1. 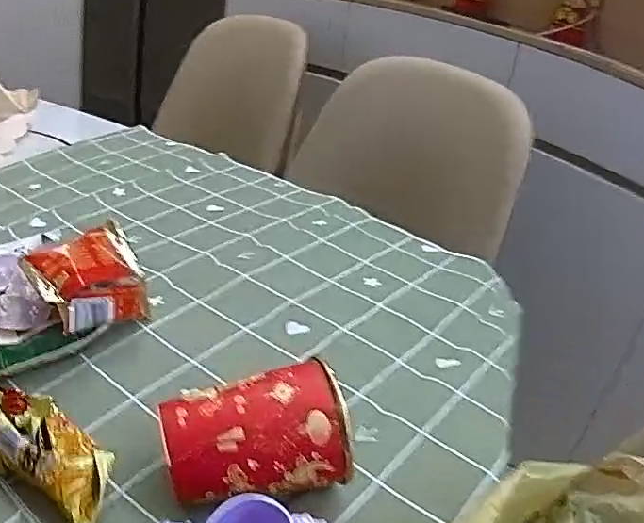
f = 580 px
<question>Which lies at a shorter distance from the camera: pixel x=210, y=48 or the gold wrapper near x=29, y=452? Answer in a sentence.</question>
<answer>The gold wrapper near x=29, y=452 is nearer the lens.</answer>
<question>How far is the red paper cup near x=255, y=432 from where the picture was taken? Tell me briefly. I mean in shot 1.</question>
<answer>Maybe 25.2cm.</answer>
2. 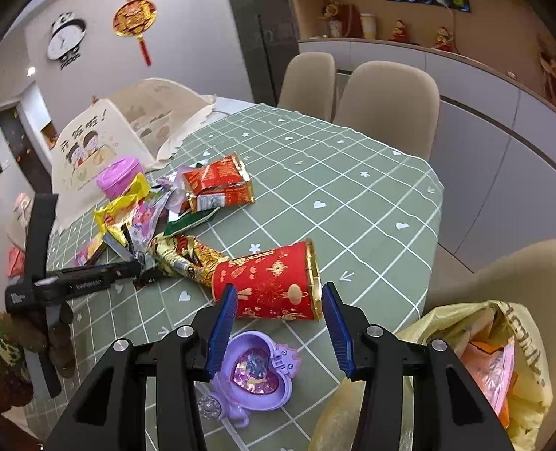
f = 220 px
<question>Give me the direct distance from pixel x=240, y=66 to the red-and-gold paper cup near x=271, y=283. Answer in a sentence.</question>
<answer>I'd say 223.4cm.</answer>
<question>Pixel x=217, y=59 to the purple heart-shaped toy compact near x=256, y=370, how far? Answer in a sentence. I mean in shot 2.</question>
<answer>The distance is about 223.1cm.</answer>
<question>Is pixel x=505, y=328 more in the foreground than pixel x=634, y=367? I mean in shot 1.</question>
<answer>Yes.</answer>
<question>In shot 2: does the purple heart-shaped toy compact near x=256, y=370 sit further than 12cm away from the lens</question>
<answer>Yes.</answer>
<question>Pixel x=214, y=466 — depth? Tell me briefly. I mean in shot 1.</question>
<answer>Roughly 24.7cm.</answer>
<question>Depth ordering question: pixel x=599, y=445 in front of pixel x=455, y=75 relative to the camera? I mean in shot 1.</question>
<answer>No.</answer>
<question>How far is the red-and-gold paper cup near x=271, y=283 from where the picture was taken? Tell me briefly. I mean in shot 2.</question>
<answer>About 16.2cm.</answer>
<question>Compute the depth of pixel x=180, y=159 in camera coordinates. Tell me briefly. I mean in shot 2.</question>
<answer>Close to 46.5cm.</answer>
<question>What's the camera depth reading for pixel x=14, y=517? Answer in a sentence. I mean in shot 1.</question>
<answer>I'd estimate 24.4cm.</answer>
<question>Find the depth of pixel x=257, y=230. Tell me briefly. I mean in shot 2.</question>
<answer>27.8cm or so.</answer>
